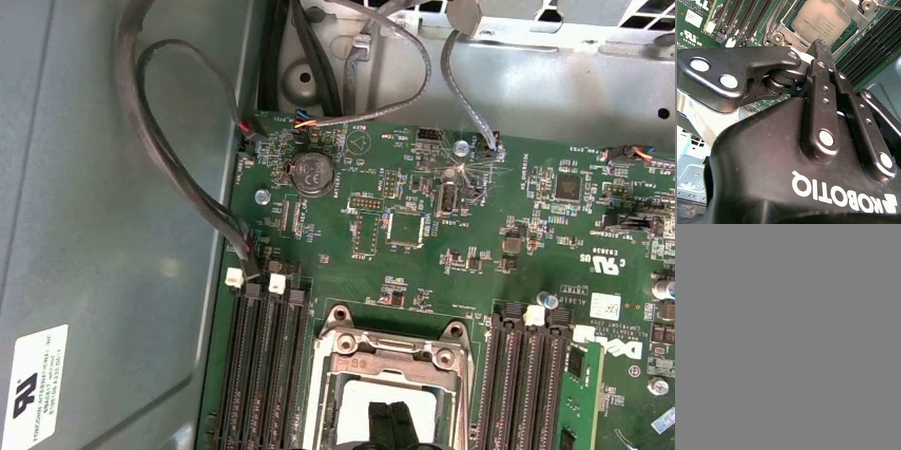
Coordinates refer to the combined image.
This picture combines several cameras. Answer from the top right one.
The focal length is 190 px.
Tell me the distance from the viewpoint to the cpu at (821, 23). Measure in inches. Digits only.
6.4
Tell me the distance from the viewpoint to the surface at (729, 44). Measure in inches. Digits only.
6.7
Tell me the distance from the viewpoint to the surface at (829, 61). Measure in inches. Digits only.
4.8
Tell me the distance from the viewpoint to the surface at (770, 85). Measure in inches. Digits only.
4.1
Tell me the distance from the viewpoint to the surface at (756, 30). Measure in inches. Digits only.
7.0
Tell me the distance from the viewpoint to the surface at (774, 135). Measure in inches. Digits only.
2.5
